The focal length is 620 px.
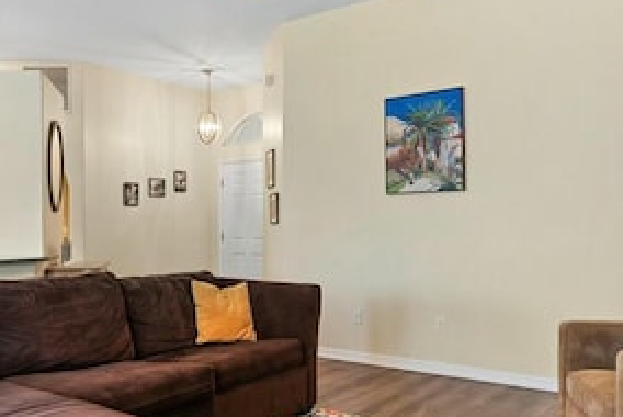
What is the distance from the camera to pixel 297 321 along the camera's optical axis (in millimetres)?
3733

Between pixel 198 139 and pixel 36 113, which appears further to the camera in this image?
pixel 198 139

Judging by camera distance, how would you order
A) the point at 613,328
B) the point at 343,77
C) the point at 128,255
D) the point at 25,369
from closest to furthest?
the point at 25,369, the point at 613,328, the point at 343,77, the point at 128,255

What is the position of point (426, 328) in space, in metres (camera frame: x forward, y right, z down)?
(4.87, 0.84, 0.91)

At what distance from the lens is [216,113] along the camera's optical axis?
822 cm

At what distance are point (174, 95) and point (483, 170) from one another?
4484mm

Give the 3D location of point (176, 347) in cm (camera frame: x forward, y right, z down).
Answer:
(339, -77, 78)

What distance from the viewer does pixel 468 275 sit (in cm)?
472

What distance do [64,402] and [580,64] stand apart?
3.78 meters

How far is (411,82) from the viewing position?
4985mm

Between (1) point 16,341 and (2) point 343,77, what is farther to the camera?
(2) point 343,77

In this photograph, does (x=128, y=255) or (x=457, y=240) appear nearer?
(x=457, y=240)

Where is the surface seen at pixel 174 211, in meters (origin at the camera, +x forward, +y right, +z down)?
(7.73, -1.77, 0.05)

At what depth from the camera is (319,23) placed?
5.45 m

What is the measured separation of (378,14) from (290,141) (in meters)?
1.28

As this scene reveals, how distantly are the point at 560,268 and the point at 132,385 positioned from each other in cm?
301

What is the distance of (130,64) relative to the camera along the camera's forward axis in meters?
6.76

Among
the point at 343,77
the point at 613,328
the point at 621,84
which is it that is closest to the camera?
the point at 613,328

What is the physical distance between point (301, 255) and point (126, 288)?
2.35 meters

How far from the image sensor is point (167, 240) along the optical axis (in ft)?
25.0

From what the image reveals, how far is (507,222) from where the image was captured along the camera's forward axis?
4.58 m

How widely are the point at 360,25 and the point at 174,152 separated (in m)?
3.45

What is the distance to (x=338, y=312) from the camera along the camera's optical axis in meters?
5.30
